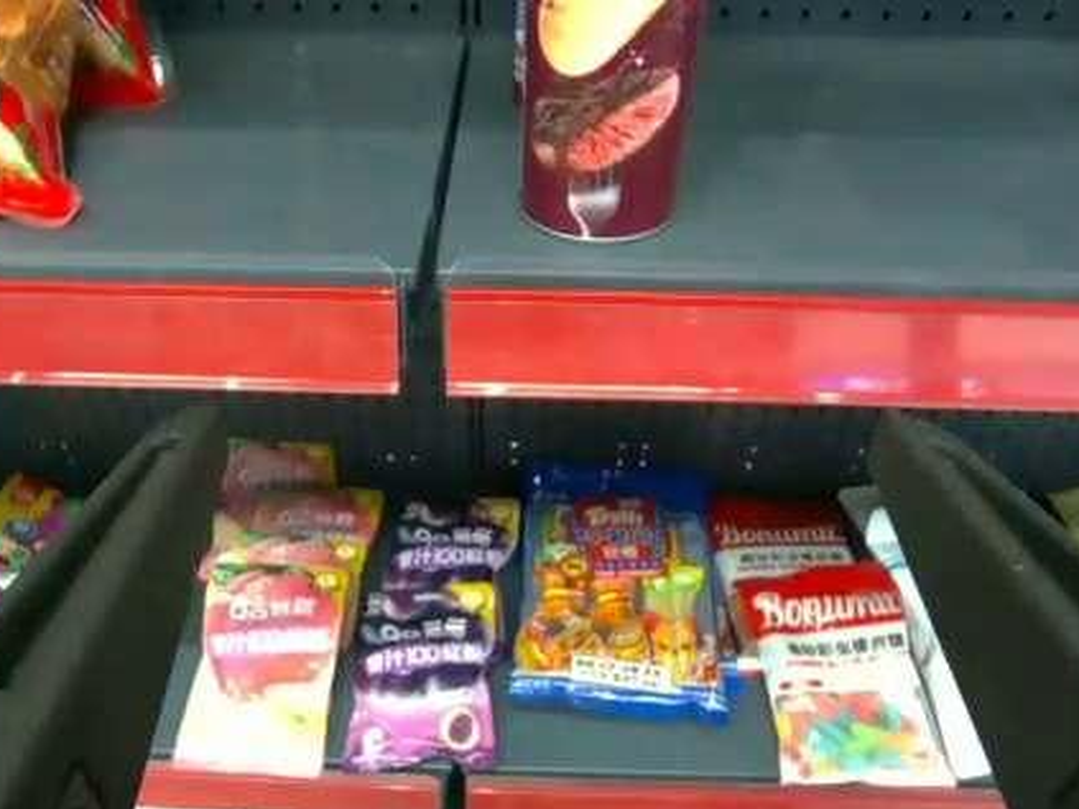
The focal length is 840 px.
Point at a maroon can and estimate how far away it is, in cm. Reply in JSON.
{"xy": [608, 116], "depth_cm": 30.3}
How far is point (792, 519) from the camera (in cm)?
75.5
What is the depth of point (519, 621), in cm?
68.0
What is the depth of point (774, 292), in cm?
31.0
